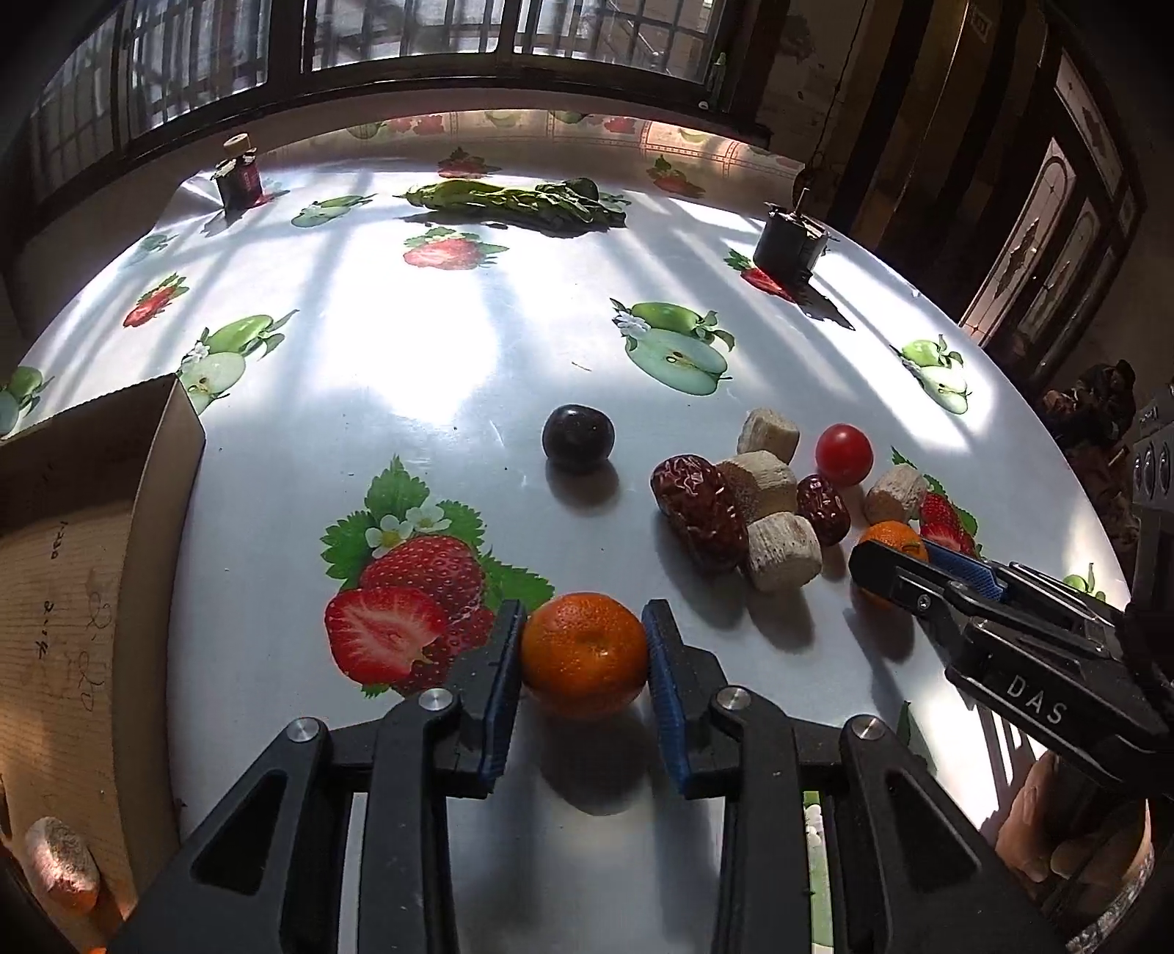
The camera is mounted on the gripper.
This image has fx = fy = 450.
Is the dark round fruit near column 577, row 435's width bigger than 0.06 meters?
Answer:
No
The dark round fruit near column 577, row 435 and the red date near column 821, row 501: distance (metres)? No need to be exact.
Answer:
0.10 meters
